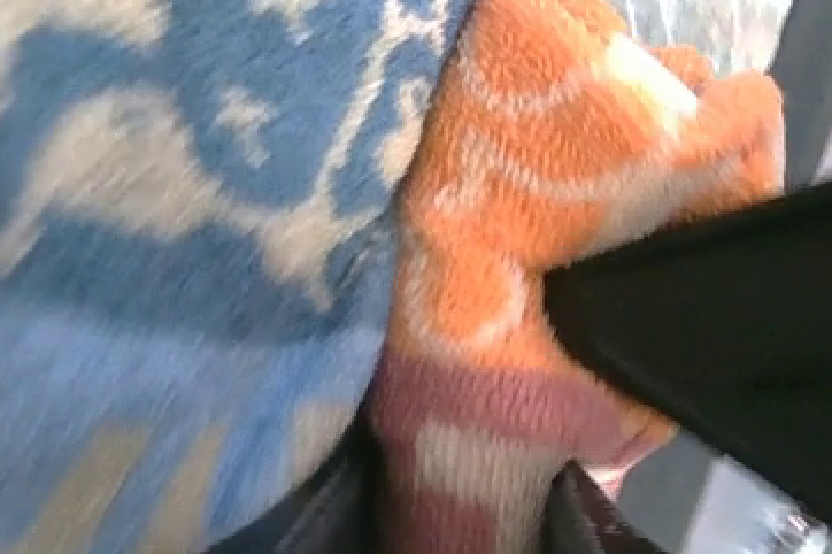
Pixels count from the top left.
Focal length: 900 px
<question>How much space is there between your fingertips and the patterned towel @ (573, 141)? (Unit: millimeters) Roughly is fine.</question>
<answer>58</answer>
